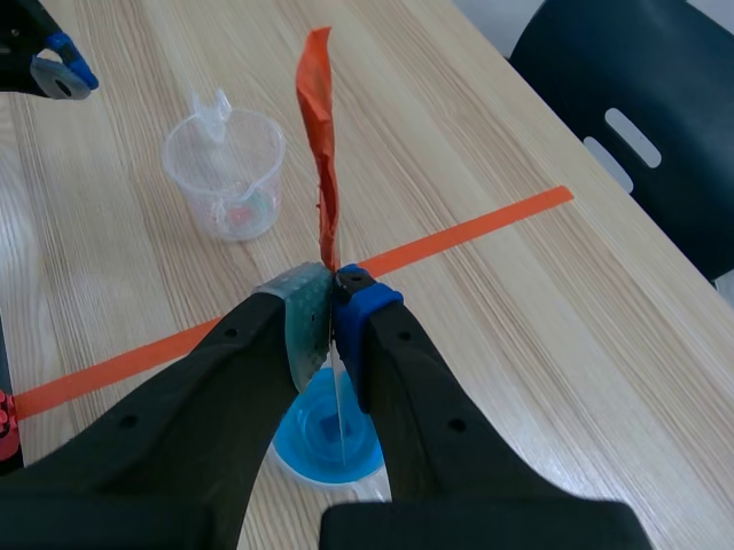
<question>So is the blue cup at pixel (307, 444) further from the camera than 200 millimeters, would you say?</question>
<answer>yes</answer>
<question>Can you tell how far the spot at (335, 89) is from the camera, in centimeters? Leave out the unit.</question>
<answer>53.4</answer>
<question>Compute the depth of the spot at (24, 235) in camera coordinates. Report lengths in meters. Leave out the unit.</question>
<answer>0.405</answer>
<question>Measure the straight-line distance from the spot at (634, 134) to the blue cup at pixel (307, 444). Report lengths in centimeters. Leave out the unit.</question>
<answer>59.7</answer>
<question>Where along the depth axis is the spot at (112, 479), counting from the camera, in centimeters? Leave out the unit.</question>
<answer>5.5</answer>
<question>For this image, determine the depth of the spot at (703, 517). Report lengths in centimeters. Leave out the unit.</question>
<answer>34.7</answer>
